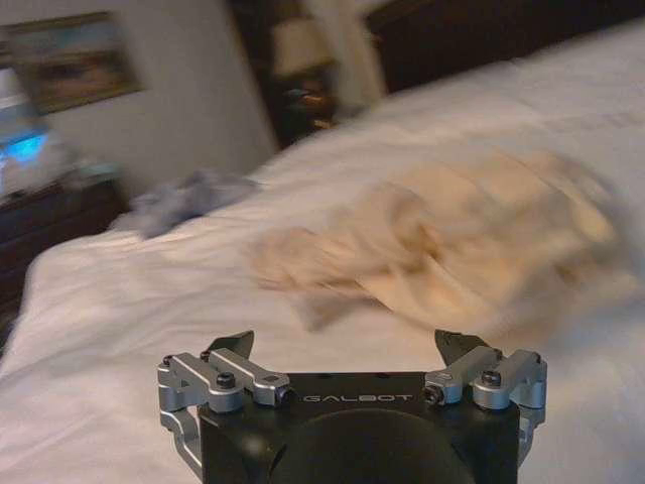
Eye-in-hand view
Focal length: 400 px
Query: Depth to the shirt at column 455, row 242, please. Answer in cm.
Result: 36.3 cm
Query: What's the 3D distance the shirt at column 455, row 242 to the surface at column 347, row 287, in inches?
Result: 4.8 in
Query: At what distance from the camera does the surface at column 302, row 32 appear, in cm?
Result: 261.5 cm
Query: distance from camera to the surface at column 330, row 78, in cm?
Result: 297.3 cm
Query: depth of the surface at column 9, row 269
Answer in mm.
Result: 2598 mm
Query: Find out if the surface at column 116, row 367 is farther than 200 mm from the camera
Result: yes
